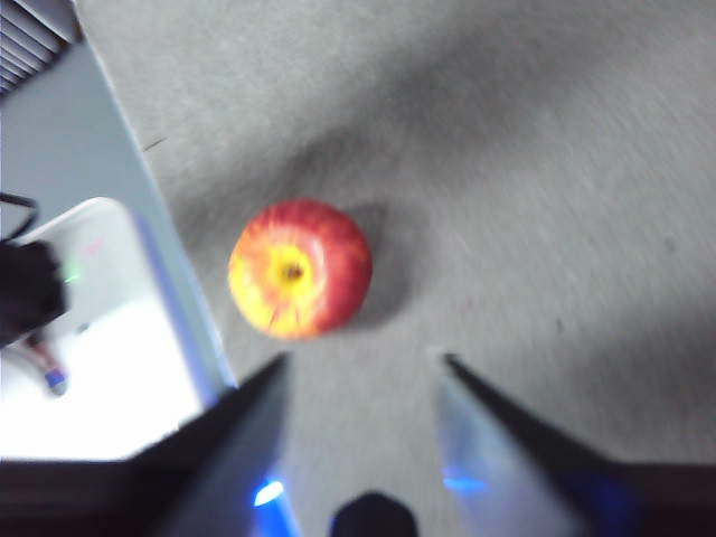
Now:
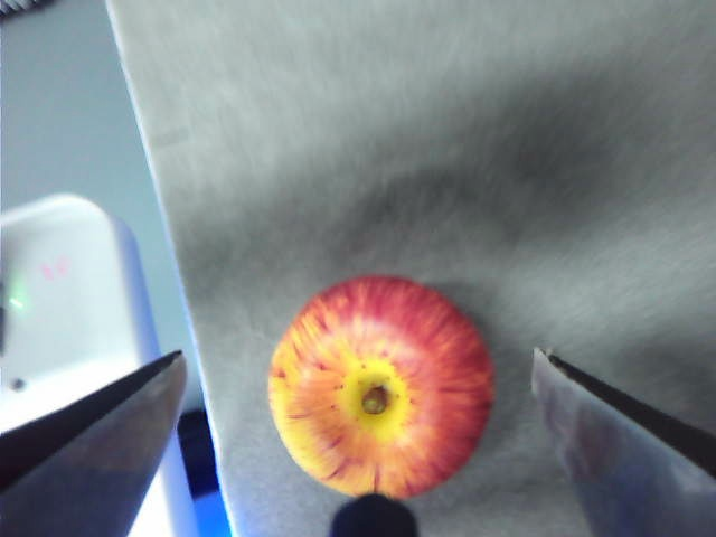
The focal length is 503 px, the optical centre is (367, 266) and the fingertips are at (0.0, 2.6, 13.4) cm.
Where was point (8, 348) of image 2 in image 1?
[70, 305]
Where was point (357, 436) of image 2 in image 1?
[282, 294]
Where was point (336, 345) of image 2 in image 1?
[262, 242]
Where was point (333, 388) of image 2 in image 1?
[263, 268]
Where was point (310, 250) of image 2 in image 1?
[260, 201]
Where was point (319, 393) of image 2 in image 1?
[255, 272]
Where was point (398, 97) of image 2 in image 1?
[306, 82]
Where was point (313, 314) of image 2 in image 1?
[248, 228]
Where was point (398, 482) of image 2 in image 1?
[311, 317]
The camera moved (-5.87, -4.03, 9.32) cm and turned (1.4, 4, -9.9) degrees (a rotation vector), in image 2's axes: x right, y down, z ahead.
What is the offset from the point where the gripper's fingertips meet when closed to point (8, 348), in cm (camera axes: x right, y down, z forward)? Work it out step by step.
Match in image 1: (70, 305)
Lens distortion: small
With the camera's turn undone = (70, 305) rotated by (-1.4, -4, 9.9) degrees = (17, 262)
Parallax in y = 262 - 348 = -86 px
Pixels from centre = 262 - 266 = -4 px
Depth = (focal length * move down - pixels from centre * move ahead) / parallax = (503 * (-4.03) - (-4) * 9.32) / (-86) = (-2027.09 - (-37.28)) / (-86) = -1989.81 / (-86) = 23.1 cm
Right of the camera = (x - centre x) * depth / focal length = (8 - 367) * 23.1 / 503 = -16.5 cm
Down from the camera = (y - centre y) * depth / focal length = (348 - 266) * 23.1 / 503 = 3.8 cm
Offset = (right, down, depth) - fingertips = (-16.5, 3.8, 23.1) - (0.0, 2.6, 13.4) = (-16.5, 1.2, 9.7) cm
Would closing now pinch that exact spot? no
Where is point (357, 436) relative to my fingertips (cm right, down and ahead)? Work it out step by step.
Match in image 1: (282, 294)
Lens distortion: small
With the camera's turn undone = (282, 294) rotated by (-1.4, -4, 9.9) degrees = (241, 288)
Parallax in y = 288 - 436 = -148 px
Pixels from centre = 288 - 266 = 22 px
Depth = (focal length * move down - pixels from centre * move ahead) / parallax = (503 * (-4.03) - 22 * 9.32) / (-148) = (-2027.09 - 205.04) / (-148) = -2232.13 / (-148) = 15.1 cm
Right of the camera = (x - centre x) * depth / focal length = (357 - 367) * 15.1 / 503 = -0.3 cm
Down from the camera = (y - centre y) * depth / focal length = (436 - 266) * 15.1 / 503 = 5.1 cm
Offset = (right, down, depth) - fingertips = (-0.3, 5.1, 15.1) - (0.0, 2.6, 13.4) = (-0.3, 2.5, 1.7) cm
Would closing now pinch that exact spot? no
